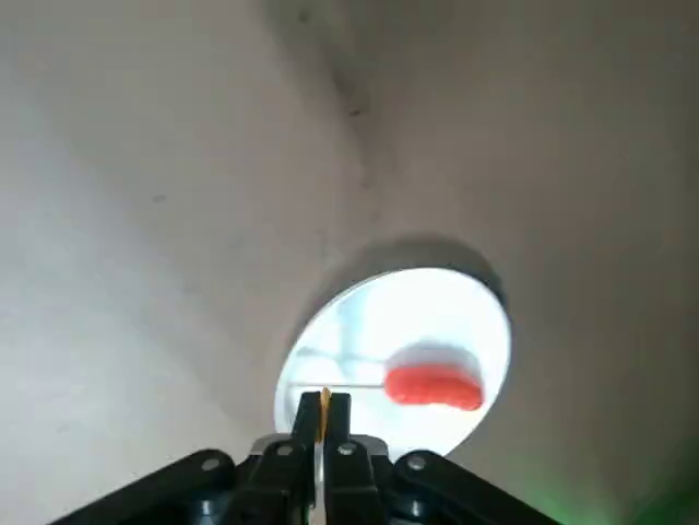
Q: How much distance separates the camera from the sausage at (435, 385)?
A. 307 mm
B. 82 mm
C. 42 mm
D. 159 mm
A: A.
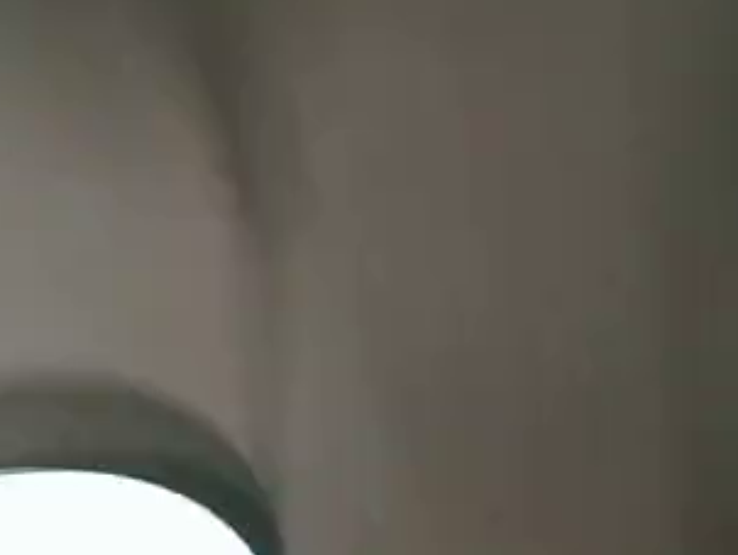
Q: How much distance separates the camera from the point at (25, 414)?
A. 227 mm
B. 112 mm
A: A.
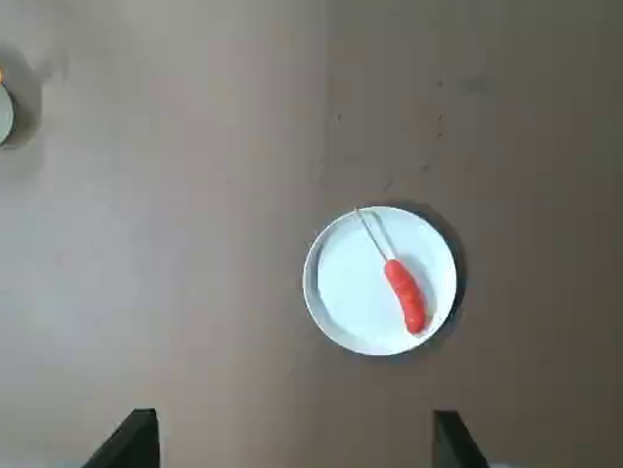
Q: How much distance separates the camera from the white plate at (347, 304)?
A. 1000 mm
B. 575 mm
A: B.
